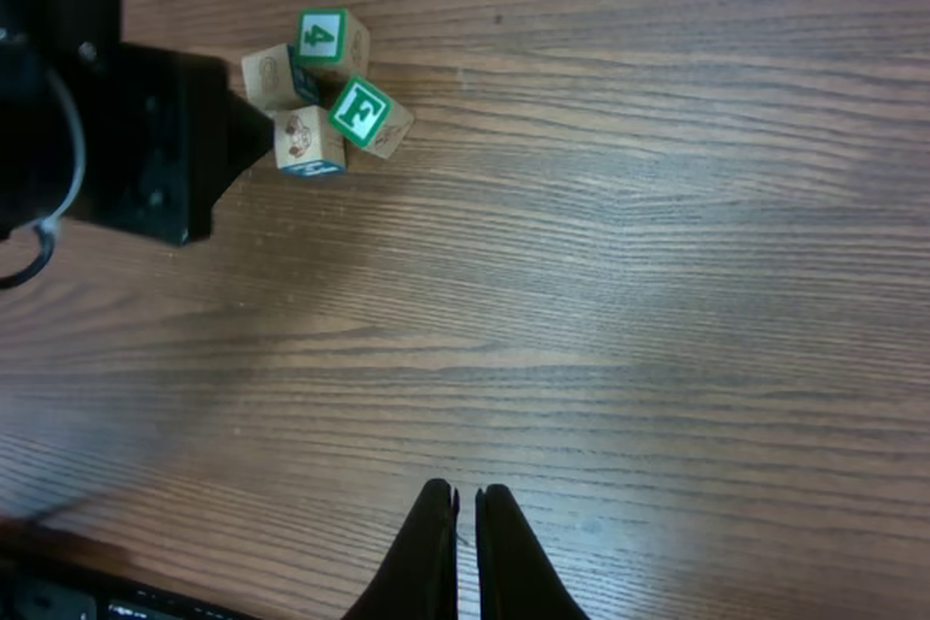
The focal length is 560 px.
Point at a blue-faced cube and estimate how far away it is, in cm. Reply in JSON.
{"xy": [307, 138], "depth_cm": 30.9}
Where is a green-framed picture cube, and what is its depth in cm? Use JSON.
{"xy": [369, 117], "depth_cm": 29.8}
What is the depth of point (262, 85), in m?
0.31
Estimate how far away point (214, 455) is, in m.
0.37
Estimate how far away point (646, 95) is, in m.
0.29
